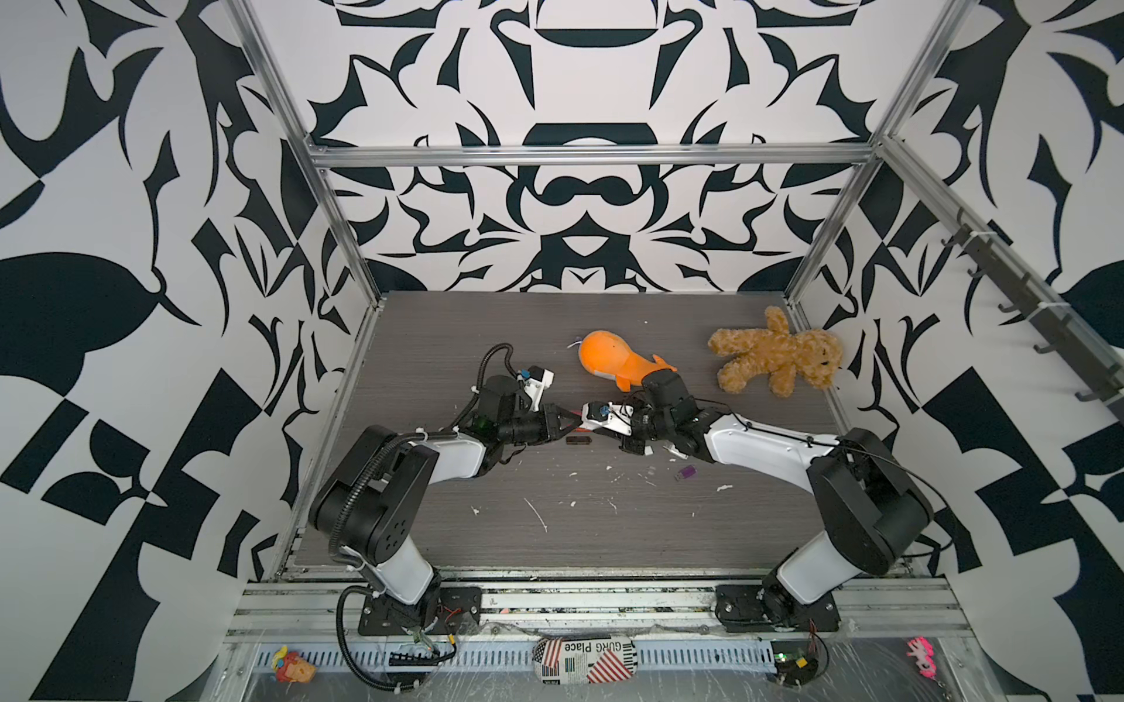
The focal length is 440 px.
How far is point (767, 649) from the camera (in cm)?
72.8
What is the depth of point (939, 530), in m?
0.80
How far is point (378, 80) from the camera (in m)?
0.84
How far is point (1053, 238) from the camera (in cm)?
61.3
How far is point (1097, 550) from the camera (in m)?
0.56
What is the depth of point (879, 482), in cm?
50.3
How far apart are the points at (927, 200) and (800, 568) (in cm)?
67.3
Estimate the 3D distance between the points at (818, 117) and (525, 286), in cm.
77.6
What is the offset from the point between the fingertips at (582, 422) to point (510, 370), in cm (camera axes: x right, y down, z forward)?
-13.9, -10.6, -3.0
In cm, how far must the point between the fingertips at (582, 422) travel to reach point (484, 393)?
23.6
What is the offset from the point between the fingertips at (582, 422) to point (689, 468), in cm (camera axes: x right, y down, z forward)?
22.4, 10.2, 3.8
